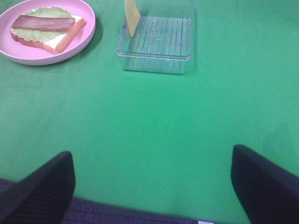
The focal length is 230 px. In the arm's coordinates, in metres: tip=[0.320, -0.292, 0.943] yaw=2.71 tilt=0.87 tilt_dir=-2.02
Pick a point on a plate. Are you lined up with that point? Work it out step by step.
Plate: at (89, 28)
Going straight down, the gripper lands at: (140, 206)
Gap right in the image: about -0.112 m
Gap up in the image: about 0.349 m
Image right, in the arm's axes = (cos(yaw), sin(yaw)) = (cos(2.71), sin(2.71)) = (-0.908, 0.418)
Image up, in the arm's axes = (-sin(yaw), cos(yaw)) = (-0.418, -0.908)
Move = gap right * image right + gap up * image up = -0.112 * (-0.908, 0.418) + 0.349 * (-0.418, -0.908) = (-0.044, -0.364) m
New position = tip + move = (0.320, -0.292) + (-0.044, -0.364) = (0.276, -0.656) m
Distance to move = sqrt((-0.044)^2 + (-0.364)^2) = 0.367 m
Lined up (within 0.02 m)? 0.367 >= 0.02, so no
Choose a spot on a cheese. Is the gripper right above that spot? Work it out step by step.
Cheese: at (131, 15)
Going straight down, the gripper lands at: (140, 206)
Gap right in the image: about -0.023 m
Gap up in the image: about 0.364 m
Image right, in the arm's axes = (cos(yaw), sin(yaw)) = (cos(2.71), sin(2.71)) = (-0.908, 0.418)
Image up, in the arm's axes = (-sin(yaw), cos(yaw)) = (-0.418, -0.908)
Move = gap right * image right + gap up * image up = -0.023 * (-0.908, 0.418) + 0.364 * (-0.418, -0.908) = (-0.131, -0.340) m
New position = tip + move = (0.320, -0.292) + (-0.131, -0.340) = (0.189, -0.632) m
Distance to move = sqrt((-0.131)^2 + (-0.340)^2) = 0.364 m
Lined up (within 0.02 m)? 0.364 >= 0.02, so no
